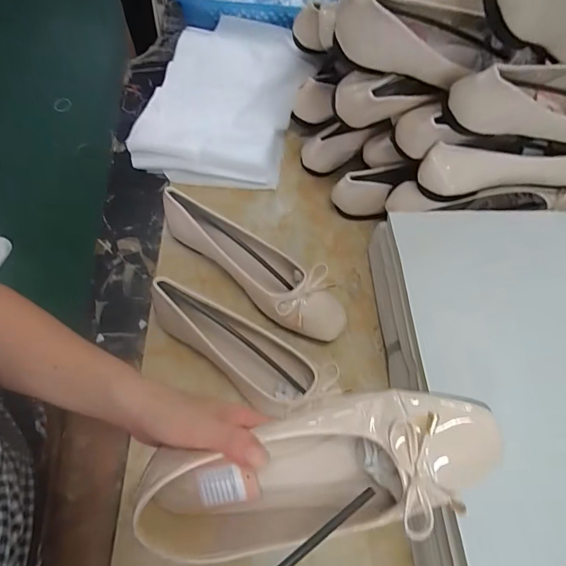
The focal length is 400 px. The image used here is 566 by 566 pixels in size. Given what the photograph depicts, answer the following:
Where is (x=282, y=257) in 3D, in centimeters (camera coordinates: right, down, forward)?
(-0.2, -3.1, 47.4)

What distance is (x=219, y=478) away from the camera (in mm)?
308

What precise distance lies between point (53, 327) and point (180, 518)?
18.2 centimetres

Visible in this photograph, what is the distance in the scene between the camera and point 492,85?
0.371 m

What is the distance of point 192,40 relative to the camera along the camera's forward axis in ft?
2.142

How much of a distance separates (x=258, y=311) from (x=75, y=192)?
1.547 metres

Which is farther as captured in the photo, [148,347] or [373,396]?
[148,347]

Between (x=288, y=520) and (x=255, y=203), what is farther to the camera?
(x=255, y=203)

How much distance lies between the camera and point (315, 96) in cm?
55.8

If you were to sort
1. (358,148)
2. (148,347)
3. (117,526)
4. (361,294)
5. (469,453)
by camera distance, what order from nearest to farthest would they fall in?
(469,453) < (117,526) < (148,347) < (361,294) < (358,148)

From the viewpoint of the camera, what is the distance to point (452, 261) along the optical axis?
461 millimetres

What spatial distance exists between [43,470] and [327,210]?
1.451 feet

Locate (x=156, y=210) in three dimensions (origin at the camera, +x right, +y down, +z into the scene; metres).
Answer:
(-0.173, -0.099, 0.537)

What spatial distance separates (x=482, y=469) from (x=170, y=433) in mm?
205

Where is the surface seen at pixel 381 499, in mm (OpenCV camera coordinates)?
(67, 148, 290)

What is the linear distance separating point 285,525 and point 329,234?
0.340m

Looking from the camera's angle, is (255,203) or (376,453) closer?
(376,453)

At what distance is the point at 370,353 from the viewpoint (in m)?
0.475

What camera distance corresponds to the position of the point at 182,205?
463 mm

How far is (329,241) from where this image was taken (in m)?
0.525

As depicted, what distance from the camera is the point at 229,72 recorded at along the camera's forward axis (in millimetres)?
623

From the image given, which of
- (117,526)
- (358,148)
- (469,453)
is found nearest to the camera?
(469,453)

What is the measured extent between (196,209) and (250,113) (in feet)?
0.669
